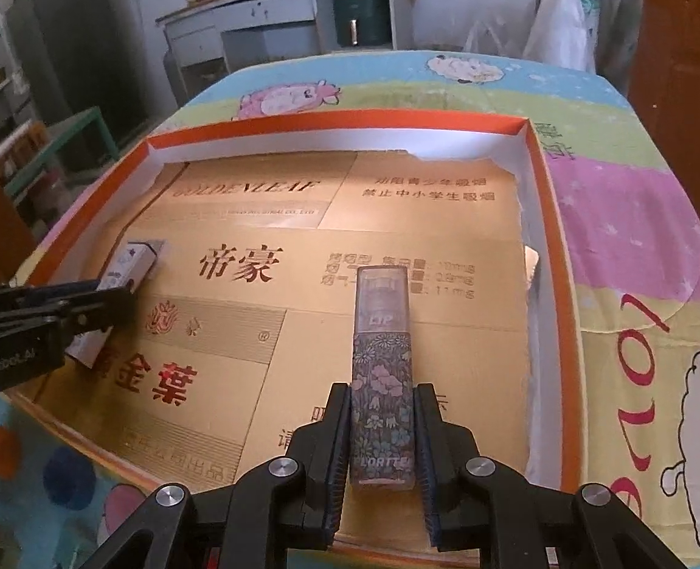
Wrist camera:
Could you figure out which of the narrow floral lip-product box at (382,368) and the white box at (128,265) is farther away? The white box
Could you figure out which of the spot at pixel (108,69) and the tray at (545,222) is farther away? The spot at pixel (108,69)
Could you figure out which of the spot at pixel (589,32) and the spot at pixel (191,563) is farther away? The spot at pixel (589,32)
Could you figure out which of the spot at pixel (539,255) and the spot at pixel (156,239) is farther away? The spot at pixel (156,239)
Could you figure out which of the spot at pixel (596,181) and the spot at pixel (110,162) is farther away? The spot at pixel (110,162)
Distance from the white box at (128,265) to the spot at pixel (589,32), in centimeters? 136.0 cm
